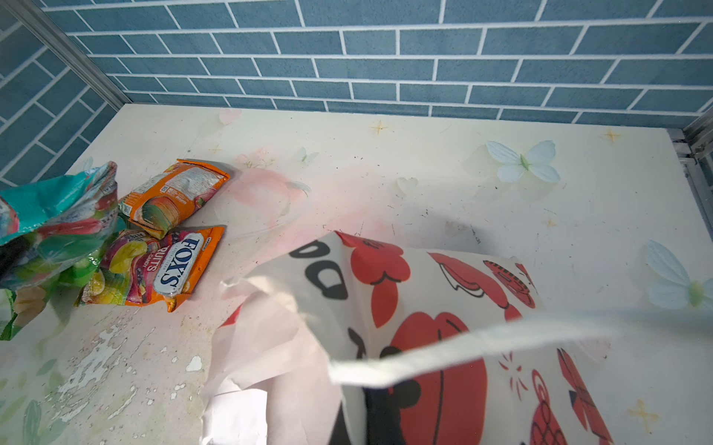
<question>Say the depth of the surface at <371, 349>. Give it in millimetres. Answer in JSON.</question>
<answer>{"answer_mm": 105}</answer>
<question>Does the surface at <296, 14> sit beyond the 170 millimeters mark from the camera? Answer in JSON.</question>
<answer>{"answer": true}</answer>
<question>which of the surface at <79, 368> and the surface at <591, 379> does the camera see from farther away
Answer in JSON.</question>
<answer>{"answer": "surface at <79, 368>"}</answer>
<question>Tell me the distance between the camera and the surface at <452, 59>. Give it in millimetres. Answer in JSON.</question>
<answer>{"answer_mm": 399}</answer>
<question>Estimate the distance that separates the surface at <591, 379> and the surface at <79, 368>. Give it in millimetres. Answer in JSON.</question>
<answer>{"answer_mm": 640}</answer>
